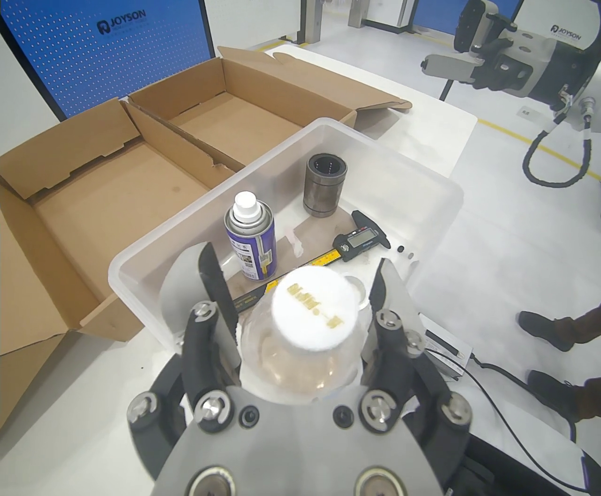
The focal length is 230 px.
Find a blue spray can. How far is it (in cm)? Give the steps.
Pixel: (249, 221)
Opposite edges: (230, 239), (274, 232)
Size in pixels = √((274 - 230)² + (239 - 232)²) = 45 px
True size ≈ 4.0 cm
Depth = focal length × true size / size in pixels = 230 × 4.0 / 45 = 20.4 cm
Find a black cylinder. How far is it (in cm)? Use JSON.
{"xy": [328, 180], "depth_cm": 26.9}
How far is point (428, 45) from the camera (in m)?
2.96
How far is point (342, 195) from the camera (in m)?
0.35
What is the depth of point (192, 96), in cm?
43.5
